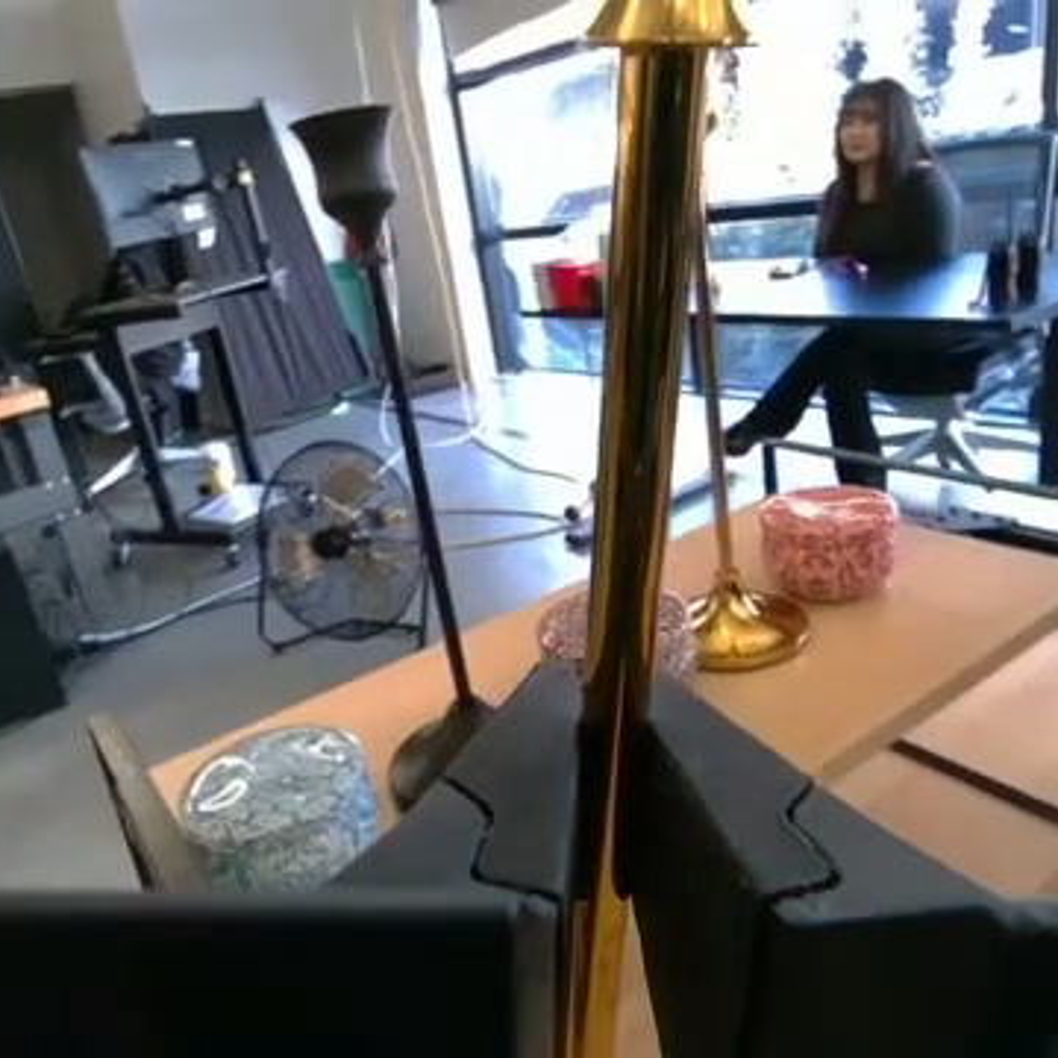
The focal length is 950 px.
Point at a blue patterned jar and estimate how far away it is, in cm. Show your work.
Position in the image: (280, 818)
Edges: (187, 835), (372, 789)
Span in pixels = √((372 − 187)² + (835 − 789)²) = 191 px
Physical span ≈ 5.9 cm
Depth = focal length × physical span / span in pixels = 950 × 5.9 / 191 = 29.3 cm
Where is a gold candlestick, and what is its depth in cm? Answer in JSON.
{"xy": [659, 57], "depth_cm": 7.0}
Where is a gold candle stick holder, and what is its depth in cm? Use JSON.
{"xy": [750, 621], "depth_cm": 42.3}
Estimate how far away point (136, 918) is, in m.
0.04
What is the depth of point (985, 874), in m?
0.47
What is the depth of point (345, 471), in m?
2.76
